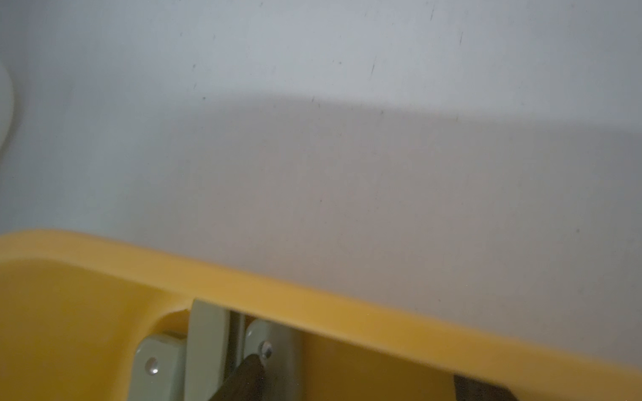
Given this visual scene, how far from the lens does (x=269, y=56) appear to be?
13.4 centimetres

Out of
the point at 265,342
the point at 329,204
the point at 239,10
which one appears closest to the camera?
the point at 265,342

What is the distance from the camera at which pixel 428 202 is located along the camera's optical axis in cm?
10.6

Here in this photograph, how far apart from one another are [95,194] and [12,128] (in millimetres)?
69

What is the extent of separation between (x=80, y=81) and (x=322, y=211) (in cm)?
14.9

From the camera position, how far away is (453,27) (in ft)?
0.39

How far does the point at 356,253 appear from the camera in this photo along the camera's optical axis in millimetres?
107

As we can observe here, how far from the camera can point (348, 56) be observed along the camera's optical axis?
0.12 meters

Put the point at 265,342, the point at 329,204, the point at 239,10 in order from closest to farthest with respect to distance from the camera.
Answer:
the point at 265,342
the point at 329,204
the point at 239,10

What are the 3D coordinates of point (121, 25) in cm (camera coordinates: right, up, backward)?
(-10.8, 8.8, -15.7)

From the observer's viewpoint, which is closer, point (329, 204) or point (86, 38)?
point (329, 204)

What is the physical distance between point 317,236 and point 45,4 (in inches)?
8.17

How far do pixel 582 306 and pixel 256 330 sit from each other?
105 millimetres

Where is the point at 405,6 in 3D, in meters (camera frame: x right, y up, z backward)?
(0.037, 0.079, -0.124)

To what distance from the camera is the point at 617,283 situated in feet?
0.28

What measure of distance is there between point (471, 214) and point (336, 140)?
5.8cm

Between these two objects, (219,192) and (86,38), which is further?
(86,38)

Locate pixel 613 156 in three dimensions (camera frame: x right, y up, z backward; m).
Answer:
(0.101, 0.014, -0.096)

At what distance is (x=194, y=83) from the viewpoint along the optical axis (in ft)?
0.46

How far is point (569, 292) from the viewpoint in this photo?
0.291 feet

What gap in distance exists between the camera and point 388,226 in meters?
0.11

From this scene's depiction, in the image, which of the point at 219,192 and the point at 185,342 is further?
the point at 219,192

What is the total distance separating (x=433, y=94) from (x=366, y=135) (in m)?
0.03
